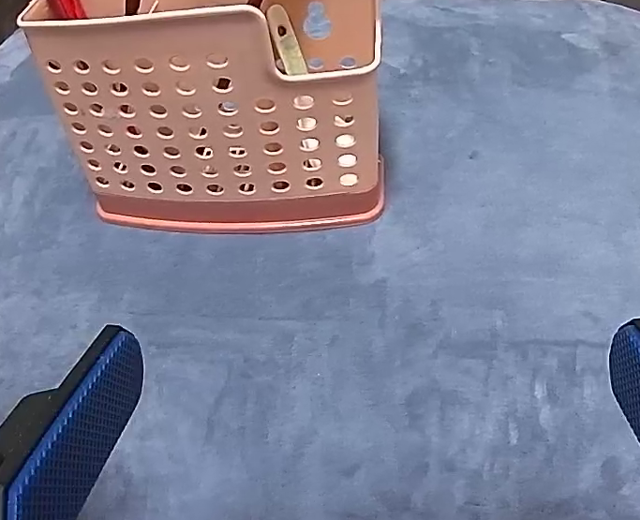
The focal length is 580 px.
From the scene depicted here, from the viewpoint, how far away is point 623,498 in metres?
0.224

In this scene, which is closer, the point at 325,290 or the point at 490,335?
the point at 490,335

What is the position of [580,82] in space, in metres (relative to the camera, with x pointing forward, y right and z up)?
(0.406, 0.203, 0.135)

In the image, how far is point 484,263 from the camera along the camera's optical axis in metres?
0.316

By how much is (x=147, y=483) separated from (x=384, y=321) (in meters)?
0.146

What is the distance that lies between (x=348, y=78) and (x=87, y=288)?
0.197 m

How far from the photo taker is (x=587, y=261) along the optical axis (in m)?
0.307

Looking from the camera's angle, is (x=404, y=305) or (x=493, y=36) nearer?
(x=404, y=305)

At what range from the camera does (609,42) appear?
44.0 cm

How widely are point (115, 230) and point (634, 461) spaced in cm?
32.4

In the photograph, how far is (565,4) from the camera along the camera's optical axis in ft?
1.593

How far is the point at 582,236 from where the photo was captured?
1.043ft

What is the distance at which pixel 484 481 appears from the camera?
0.795ft

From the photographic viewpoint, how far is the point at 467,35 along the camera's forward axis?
1.501ft

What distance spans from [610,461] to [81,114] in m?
0.323

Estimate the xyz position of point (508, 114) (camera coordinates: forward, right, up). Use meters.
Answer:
(0.390, 0.134, 0.102)

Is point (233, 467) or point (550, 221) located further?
point (550, 221)
